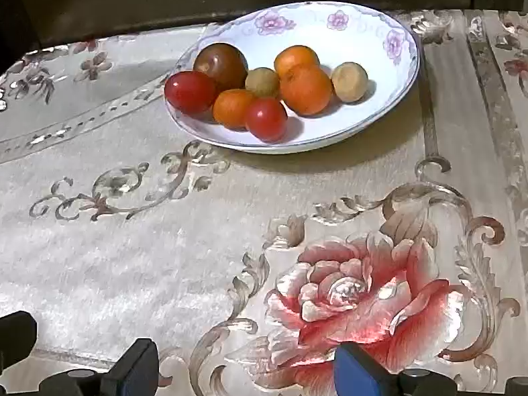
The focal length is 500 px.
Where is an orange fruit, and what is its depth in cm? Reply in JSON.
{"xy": [306, 85], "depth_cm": 31.7}
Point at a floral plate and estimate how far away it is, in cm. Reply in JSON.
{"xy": [340, 31], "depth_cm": 37.6}
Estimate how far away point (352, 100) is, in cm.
32.2
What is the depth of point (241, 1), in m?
0.425
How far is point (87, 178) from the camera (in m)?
0.357
